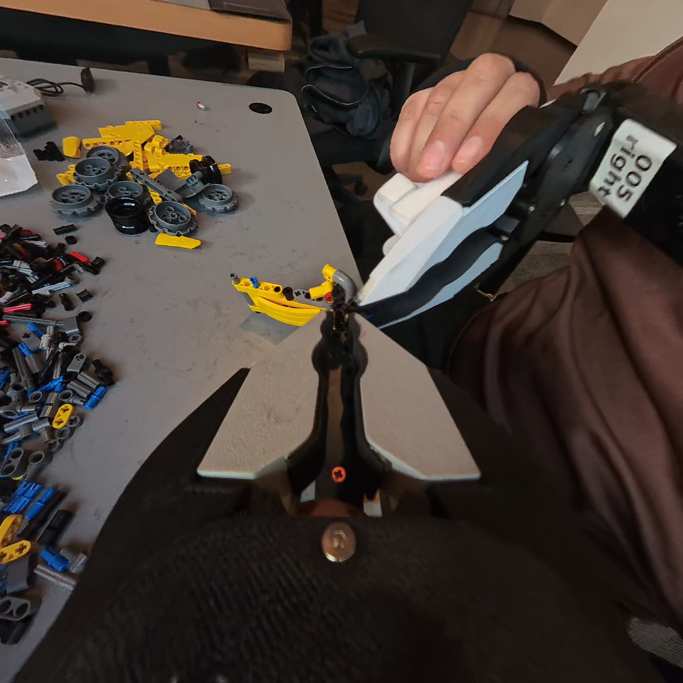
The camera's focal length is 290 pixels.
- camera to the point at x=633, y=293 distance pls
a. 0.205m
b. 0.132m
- a
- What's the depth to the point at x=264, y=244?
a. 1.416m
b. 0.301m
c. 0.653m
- b
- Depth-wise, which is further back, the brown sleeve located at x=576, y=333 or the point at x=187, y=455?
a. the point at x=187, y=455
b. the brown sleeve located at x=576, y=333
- b
